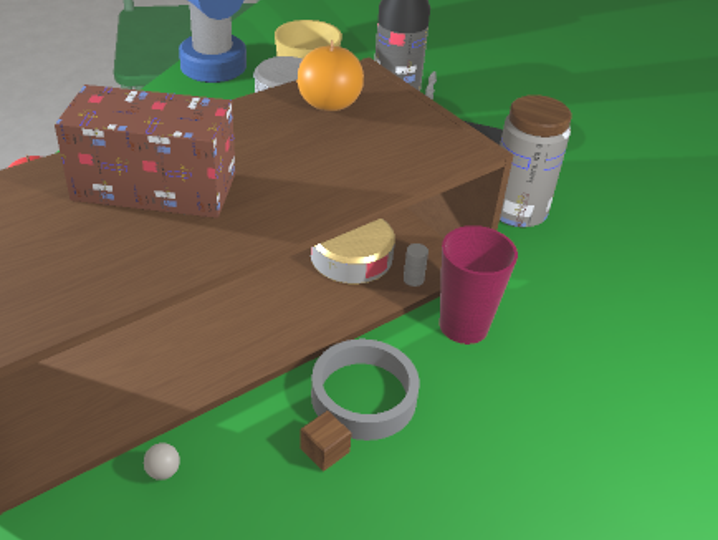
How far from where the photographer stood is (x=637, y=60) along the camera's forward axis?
1231 mm

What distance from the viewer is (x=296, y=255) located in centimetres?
83.9

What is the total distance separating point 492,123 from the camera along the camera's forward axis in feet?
3.520

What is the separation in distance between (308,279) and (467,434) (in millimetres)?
226

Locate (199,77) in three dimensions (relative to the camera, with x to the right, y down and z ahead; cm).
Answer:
(-22.1, -26.7, 110.2)

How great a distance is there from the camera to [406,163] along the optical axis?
2.405ft

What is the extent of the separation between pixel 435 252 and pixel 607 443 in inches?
10.27

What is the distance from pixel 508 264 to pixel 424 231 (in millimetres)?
161

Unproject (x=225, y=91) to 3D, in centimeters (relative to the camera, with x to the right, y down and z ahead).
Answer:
(-18.2, -24.4, 109.4)

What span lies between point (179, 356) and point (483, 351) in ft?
0.926

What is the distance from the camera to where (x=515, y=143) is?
2.766ft

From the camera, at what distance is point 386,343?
2.415 feet

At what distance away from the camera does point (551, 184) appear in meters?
0.876

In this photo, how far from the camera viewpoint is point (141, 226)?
64.5cm
